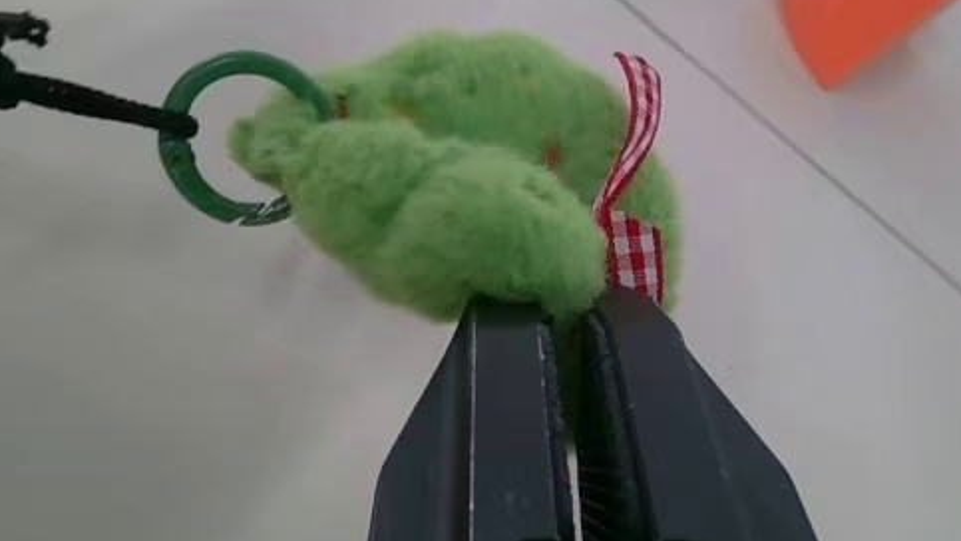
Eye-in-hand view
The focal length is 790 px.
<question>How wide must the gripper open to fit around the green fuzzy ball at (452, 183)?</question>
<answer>5.1 cm.</answer>
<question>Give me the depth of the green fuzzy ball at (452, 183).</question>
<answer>8.9 cm.</answer>
